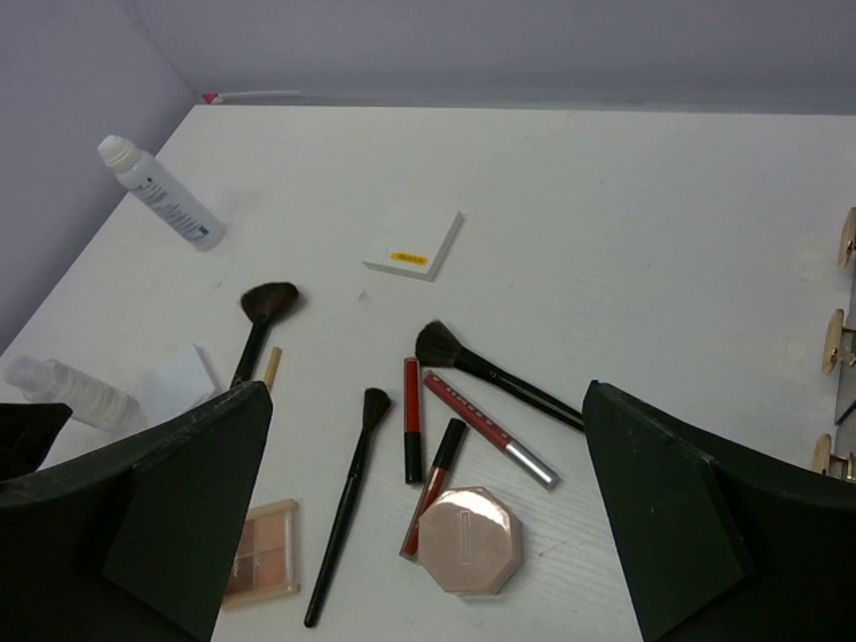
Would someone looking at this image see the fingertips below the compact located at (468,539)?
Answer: No.
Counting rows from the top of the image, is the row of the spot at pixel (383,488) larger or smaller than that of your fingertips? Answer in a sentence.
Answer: The row number is larger for the spot at pixel (383,488).
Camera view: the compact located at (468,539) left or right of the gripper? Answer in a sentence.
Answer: The compact located at (468,539) is positioned to the gripper's right.
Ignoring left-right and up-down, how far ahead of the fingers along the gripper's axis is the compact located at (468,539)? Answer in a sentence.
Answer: In the pointing direction, the distance still to close between the jaws and the compact located at (468,539) is 31 millimeters.
